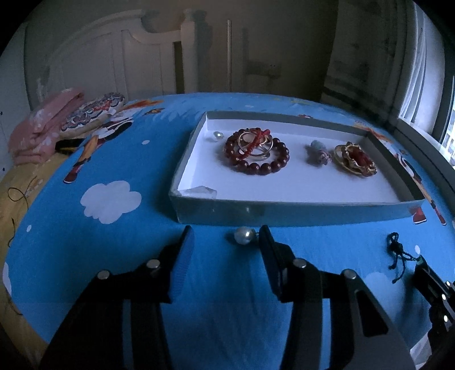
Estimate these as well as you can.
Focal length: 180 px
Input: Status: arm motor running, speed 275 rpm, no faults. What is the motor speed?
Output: 275 rpm
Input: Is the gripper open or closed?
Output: The gripper is open.
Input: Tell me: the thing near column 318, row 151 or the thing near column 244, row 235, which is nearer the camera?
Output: thing near column 244, row 235
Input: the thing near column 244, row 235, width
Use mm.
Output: 15
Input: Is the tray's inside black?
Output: No, it's white inside.
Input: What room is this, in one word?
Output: Bedroom
